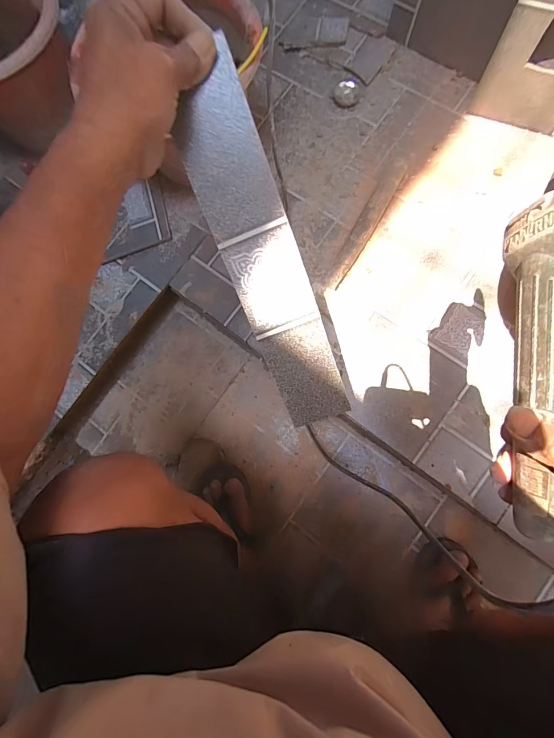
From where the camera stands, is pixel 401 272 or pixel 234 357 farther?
pixel 234 357

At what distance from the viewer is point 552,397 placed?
190 mm

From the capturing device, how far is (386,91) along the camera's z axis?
65.3 centimetres

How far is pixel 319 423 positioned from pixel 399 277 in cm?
30.7

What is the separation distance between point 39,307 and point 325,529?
589 mm

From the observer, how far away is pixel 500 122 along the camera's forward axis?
23.85 inches

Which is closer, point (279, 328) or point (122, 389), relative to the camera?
point (279, 328)

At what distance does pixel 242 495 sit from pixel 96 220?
20.50 inches

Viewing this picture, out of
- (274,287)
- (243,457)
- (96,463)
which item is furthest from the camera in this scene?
(243,457)

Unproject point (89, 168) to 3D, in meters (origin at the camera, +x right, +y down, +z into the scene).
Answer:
(-0.128, -0.137, 0.228)

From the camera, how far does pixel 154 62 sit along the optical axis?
0.767 ft

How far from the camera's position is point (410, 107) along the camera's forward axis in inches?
25.33

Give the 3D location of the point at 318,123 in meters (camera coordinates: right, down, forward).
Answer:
(0.082, -0.487, 0.663)

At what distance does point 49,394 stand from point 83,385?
1.348ft

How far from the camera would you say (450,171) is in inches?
23.92

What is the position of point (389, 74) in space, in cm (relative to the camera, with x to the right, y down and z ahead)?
(22.0, -57.9, 65.7)

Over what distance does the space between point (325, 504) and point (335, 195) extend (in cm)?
58.7

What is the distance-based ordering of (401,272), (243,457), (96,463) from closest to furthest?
(96,463), (401,272), (243,457)

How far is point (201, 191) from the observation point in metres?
0.315

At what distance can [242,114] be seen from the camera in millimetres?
292

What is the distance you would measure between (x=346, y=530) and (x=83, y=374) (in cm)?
58.0

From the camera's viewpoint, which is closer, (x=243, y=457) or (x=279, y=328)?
(x=279, y=328)

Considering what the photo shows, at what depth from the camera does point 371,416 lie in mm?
573
